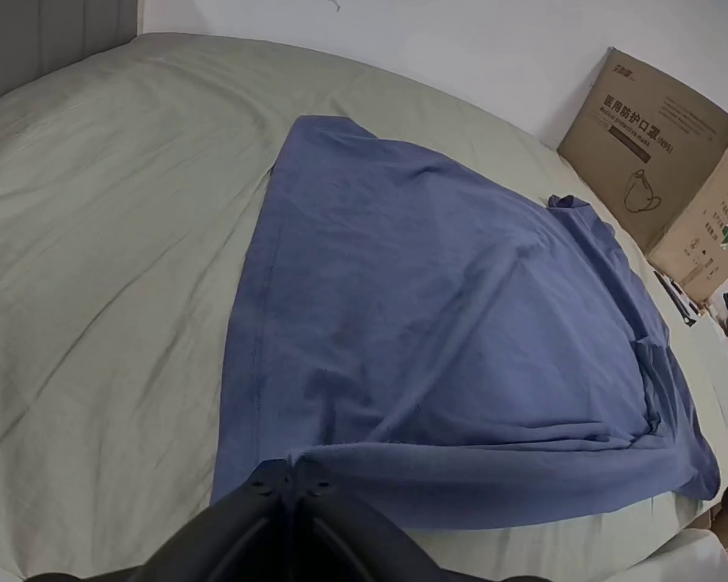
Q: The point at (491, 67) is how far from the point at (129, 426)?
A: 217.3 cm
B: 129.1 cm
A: B
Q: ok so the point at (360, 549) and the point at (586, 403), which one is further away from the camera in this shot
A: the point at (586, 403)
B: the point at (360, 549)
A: A
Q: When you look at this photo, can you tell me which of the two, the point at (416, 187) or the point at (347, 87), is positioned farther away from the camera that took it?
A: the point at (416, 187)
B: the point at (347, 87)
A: B
